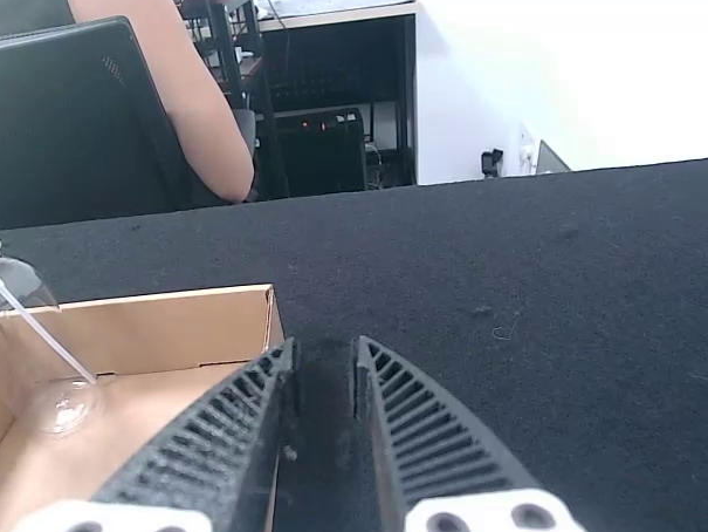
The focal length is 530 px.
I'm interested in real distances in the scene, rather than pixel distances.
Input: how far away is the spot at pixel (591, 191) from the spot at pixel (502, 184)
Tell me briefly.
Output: Best guess: 0.058 metres.
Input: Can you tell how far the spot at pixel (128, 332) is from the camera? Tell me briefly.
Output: Around 0.271 metres.
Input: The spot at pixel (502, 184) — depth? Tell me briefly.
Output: Estimated at 0.386 metres.
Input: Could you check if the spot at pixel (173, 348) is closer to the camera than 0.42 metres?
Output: yes
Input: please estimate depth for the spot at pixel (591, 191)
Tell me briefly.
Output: Maybe 0.362 metres.
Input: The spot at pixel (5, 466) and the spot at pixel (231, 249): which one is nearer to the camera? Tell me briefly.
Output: That would be the spot at pixel (5, 466).
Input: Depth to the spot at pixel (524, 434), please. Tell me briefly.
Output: The camera is 0.233 metres from the spot at pixel (524, 434).
